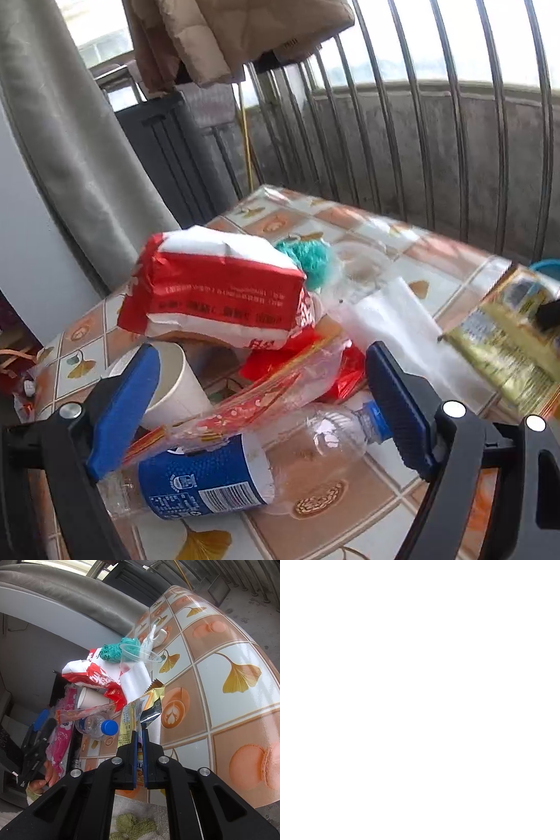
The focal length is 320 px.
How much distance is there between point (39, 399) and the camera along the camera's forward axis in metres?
0.33

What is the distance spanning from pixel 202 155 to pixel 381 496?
3.514 ft

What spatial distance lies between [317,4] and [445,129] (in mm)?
565

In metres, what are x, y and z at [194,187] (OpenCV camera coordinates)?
(-0.293, -0.323, 1.032)

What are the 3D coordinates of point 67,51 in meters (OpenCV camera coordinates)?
(-0.660, -0.720, 0.618)

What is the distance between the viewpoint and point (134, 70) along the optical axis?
113.2cm

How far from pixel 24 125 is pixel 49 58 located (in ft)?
0.79

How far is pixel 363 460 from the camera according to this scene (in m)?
0.20

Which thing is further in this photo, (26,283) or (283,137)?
(283,137)

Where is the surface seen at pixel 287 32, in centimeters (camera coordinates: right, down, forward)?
(2.9, -63.9, 63.2)

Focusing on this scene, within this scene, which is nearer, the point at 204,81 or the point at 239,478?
the point at 239,478

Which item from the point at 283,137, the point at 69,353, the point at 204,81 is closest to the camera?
the point at 69,353

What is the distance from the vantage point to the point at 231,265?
192 mm

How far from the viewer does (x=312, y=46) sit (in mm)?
774

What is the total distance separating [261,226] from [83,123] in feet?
2.31

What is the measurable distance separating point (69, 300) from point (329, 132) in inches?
52.91

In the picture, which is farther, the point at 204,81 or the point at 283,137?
the point at 283,137

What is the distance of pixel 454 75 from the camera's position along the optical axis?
2.167 feet

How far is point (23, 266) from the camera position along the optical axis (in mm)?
781

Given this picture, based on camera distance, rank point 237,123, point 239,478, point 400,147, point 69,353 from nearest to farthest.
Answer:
point 239,478 → point 69,353 → point 400,147 → point 237,123

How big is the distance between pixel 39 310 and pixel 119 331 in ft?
2.35

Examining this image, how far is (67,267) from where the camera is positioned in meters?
0.86

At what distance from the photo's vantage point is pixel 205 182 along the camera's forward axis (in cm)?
104.9
